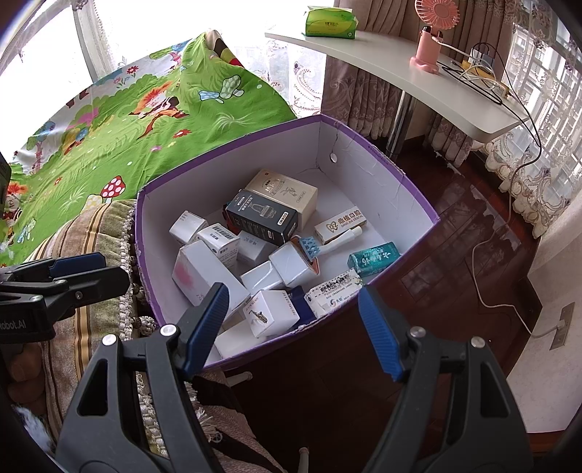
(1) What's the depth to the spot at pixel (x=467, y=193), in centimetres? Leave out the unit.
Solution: 113.5
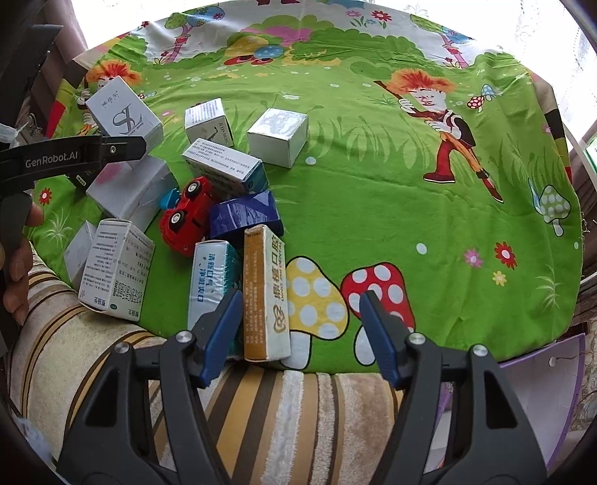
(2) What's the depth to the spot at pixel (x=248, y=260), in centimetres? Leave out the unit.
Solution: 13.0
